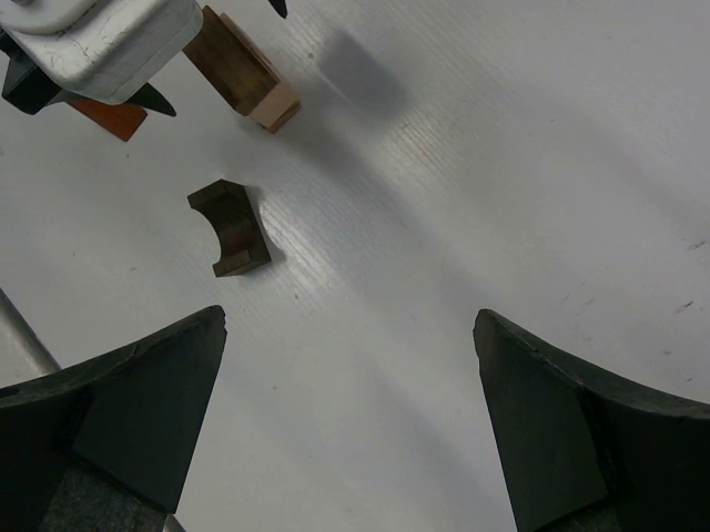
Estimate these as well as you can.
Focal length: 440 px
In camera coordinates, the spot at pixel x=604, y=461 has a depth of 6.8 cm.
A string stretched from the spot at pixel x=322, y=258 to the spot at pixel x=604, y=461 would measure 24.6 cm.
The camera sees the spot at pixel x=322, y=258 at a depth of 30.3 cm.
